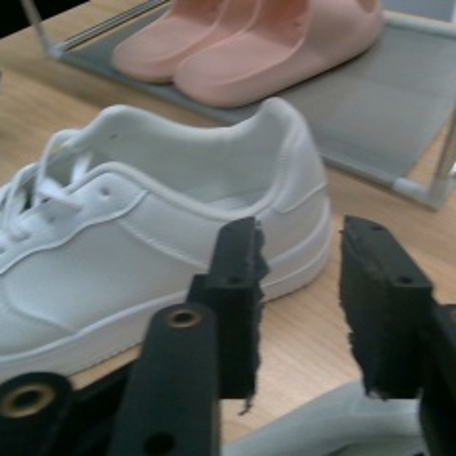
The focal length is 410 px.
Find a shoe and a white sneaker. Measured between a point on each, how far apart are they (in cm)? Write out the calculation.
Shoe: pixel (303, 35), depth ≈ 39.4 cm
White sneaker: pixel (21, 287), depth ≈ 19.7 cm
Gap in the image plane ≈ 26.4 cm
Depth gap = 39.4 - 19.7 = 19.7 cm
Distance = sqrt(gap in the image plane^2 + depth gap^2) = sqrt(26.4^2 + 19.7^2) = 32.9 cm
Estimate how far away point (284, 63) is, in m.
0.38
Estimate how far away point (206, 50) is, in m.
0.41
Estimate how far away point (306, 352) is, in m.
0.23
